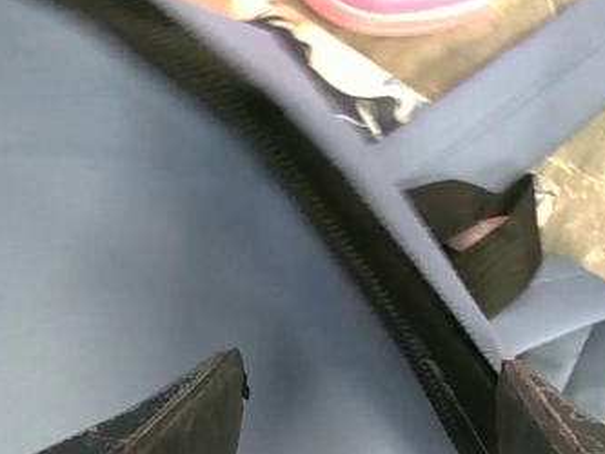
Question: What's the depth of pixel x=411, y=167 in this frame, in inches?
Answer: Somewhere near 10.2in.

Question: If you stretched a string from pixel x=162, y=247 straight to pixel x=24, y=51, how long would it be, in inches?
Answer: Roughly 2.4in.

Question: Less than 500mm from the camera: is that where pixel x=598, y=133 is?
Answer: Yes.

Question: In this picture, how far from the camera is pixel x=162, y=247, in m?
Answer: Close to 0.210m.

